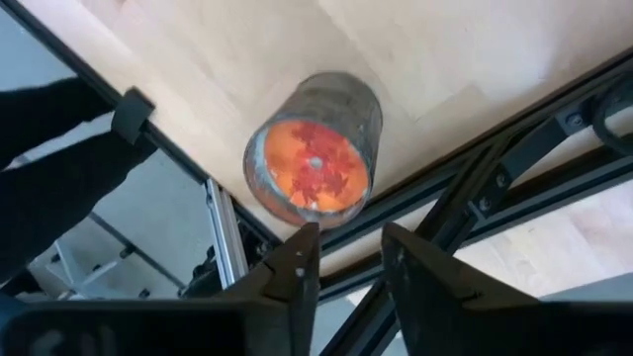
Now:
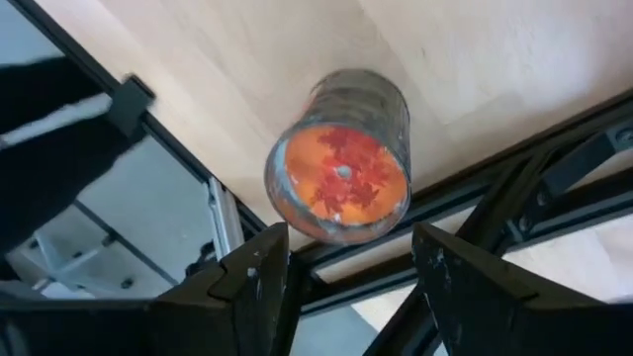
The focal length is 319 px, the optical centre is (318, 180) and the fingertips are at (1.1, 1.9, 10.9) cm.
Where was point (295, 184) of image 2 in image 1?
[274, 177]
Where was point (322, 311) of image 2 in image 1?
[320, 303]
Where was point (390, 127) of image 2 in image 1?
[352, 121]
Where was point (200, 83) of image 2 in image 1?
[193, 92]
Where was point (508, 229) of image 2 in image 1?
[470, 210]
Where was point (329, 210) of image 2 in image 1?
[307, 199]
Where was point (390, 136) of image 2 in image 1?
[350, 129]
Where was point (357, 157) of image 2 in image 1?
[325, 149]
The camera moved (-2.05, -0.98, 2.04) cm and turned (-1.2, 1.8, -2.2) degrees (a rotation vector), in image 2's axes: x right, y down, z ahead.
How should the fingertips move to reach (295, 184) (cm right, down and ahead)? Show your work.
Same point in image 1: (274, 177)
Lens distortion: small
With the camera's turn undone = (274, 177) rotated by (1.2, -1.8, 2.2) degrees = (264, 168)
Parallax in x = 264 - 295 = -31 px
Pixels from centre = 264 - 318 = -54 px
Depth = (focal length * move right - pixels from centre * move ahead) / parallax = (319 * (-2.05) - (-54) * 2.04) / (-31) = (-653.95 - (-110.16)) / (-31) = -543.79 / (-31) = 17.5 cm
Right of the camera = (x - centre x) * depth / focal length = (295 - 318) * 17.5 / 319 = -1.3 cm
Down from the camera = (y - centre y) * depth / focal length = (184 - 180) * 17.5 / 319 = 0.2 cm
Offset = (right, down, depth) - fingertips = (-1.3, 0.2, 17.5) - (1.1, 1.9, 10.9) = (-2.4, -1.7, 6.6) cm
If I closed now, would that point be between the fingertips? no
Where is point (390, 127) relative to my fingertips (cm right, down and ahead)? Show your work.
Same point in image 1: (352, 121)
Lens distortion: small
With the camera's turn undone = (352, 121) rotated by (1.2, -1.8, 2.2) degrees = (344, 115)
Parallax in x = 344 - 390 = -46 px
Pixels from centre = 344 - 318 = 26 px
Depth = (focal length * move right - pixels from centre * move ahead) / parallax = (319 * (-2.05) - 26 * 2.04) / (-46) = (-653.95 - 53.04) / (-46) = -706.99 / (-46) = 15.4 cm
Right of the camera = (x - centre x) * depth / focal length = (390 - 318) * 15.4 / 319 = 3.5 cm
Down from the camera = (y - centre y) * depth / focal length = (127 - 180) * 15.4 / 319 = -2.6 cm
Offset = (right, down, depth) - fingertips = (3.5, -2.6, 15.4) - (1.1, 1.9, 10.9) = (2.4, -4.5, 4.5) cm
If I closed now, would that point be between the fingertips? no
